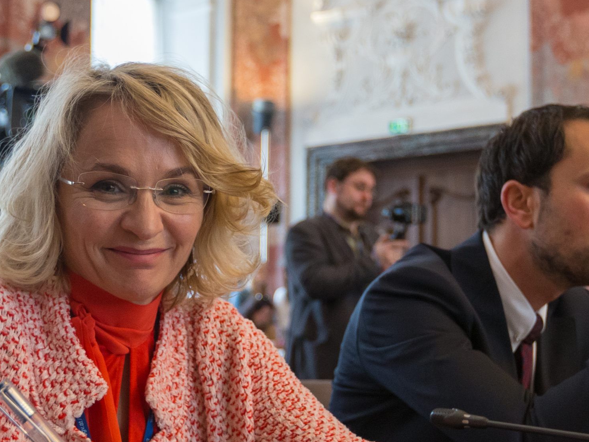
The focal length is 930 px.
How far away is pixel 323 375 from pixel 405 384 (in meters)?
2.76

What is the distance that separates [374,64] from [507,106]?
1.48 meters

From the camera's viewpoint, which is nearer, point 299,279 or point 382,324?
point 382,324

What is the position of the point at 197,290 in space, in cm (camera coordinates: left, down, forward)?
(15, 11, 144)

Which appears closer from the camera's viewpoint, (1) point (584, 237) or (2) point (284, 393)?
(2) point (284, 393)

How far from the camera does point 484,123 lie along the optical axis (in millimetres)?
8246

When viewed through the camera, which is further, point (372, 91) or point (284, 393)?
point (372, 91)

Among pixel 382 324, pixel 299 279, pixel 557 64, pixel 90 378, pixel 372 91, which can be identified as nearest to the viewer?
pixel 90 378

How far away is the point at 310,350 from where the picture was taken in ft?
14.4

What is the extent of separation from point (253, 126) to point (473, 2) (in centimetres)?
239

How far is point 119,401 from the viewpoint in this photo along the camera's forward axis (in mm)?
1266

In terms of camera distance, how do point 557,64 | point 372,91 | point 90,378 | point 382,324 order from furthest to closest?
point 372,91
point 557,64
point 382,324
point 90,378

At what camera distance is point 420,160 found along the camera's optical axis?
28.9 ft

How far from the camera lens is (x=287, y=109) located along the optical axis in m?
9.54

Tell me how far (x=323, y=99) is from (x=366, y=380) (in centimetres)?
770

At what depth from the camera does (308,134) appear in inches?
369

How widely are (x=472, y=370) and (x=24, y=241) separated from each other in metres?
0.72

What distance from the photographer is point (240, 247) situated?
1543mm

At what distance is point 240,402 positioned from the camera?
1338mm

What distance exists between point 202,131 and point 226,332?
0.31 m

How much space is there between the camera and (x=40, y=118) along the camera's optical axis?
4.42ft

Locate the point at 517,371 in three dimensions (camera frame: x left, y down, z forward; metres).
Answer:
(-0.41, 0.28, 1.71)

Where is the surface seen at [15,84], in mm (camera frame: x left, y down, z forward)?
(894, -435, 3002)
